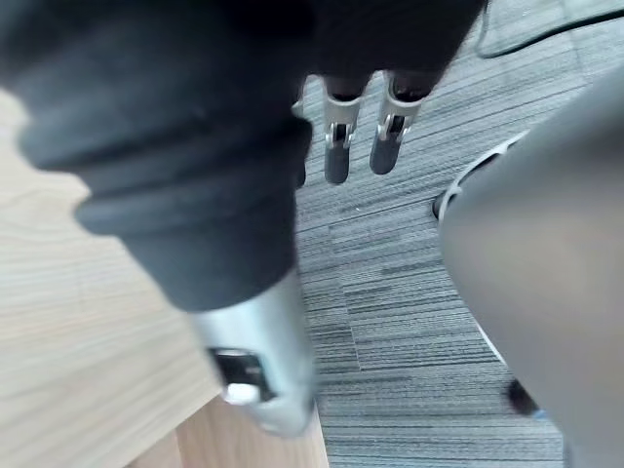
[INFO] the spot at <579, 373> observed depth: 11.1 centimetres
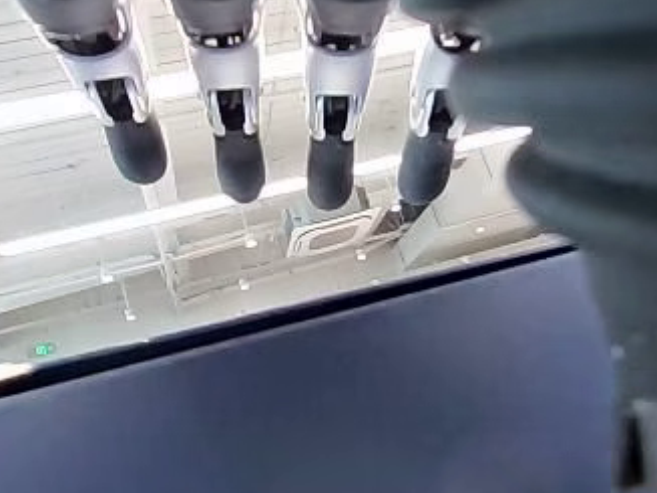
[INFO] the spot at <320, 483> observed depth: 12.4 centimetres
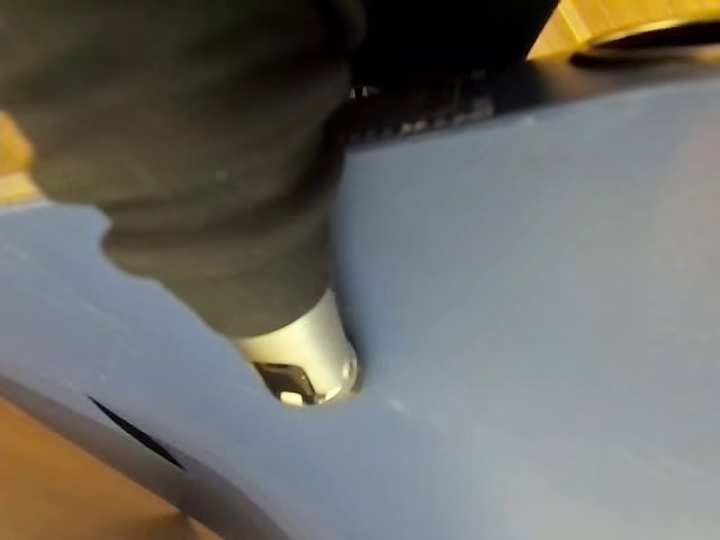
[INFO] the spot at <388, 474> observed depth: 12.9 centimetres
